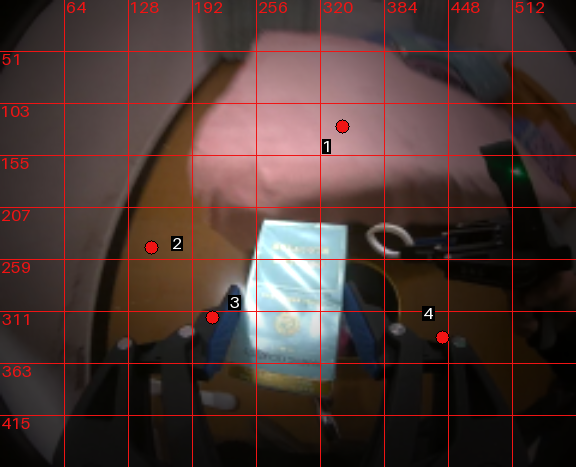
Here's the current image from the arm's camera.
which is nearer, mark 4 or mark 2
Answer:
Mark 4
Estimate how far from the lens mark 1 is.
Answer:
526 mm
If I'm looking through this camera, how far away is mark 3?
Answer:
87 mm
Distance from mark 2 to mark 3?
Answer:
881 mm
